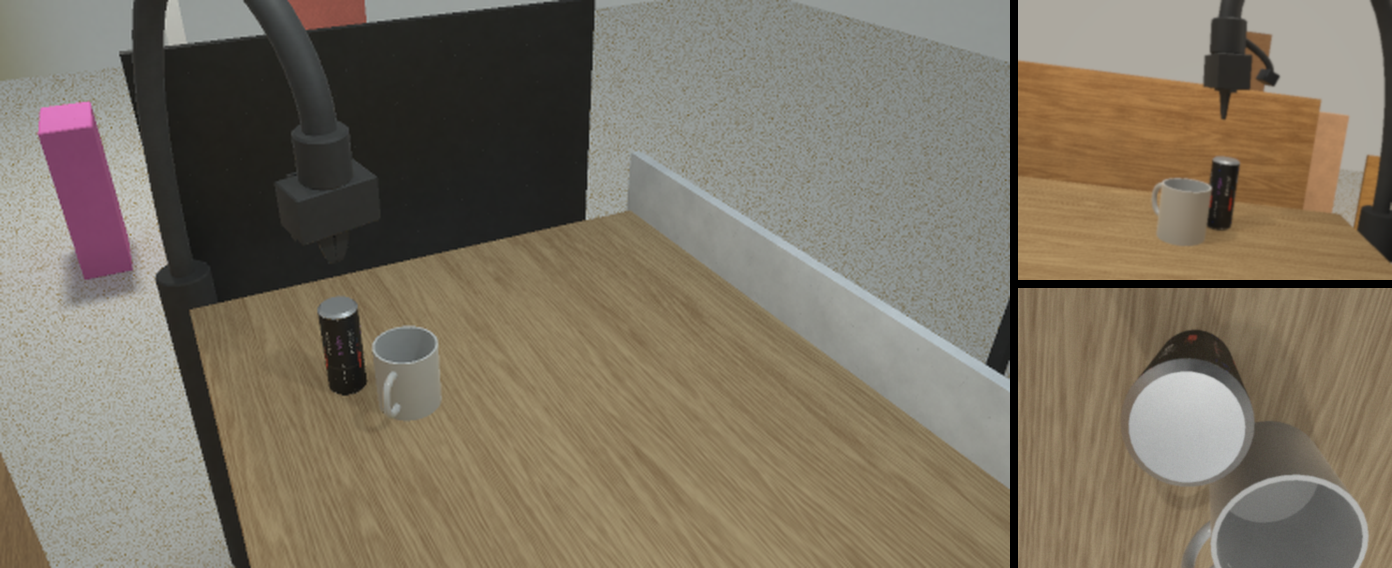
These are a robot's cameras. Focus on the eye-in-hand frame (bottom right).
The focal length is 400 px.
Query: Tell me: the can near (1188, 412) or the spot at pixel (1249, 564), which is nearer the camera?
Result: the can near (1188, 412)
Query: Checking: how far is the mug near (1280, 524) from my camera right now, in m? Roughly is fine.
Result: 0.31 m
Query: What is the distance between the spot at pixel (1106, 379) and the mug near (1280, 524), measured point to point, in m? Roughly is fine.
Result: 0.17 m
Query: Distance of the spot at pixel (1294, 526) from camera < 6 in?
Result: no
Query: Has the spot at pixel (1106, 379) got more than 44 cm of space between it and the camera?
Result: no
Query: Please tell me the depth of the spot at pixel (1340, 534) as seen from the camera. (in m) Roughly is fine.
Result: 0.25 m
